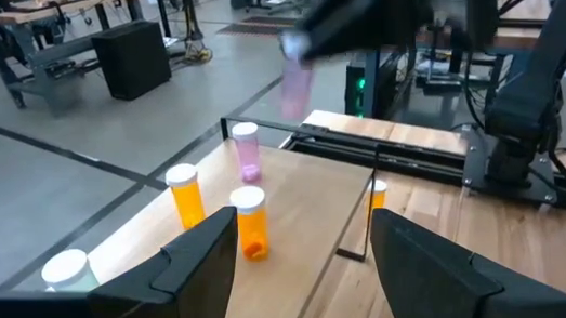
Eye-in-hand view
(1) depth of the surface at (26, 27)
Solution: roughly 2.73 m
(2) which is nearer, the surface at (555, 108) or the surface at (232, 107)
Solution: the surface at (555, 108)
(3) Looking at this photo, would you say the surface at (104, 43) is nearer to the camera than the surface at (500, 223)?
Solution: nope
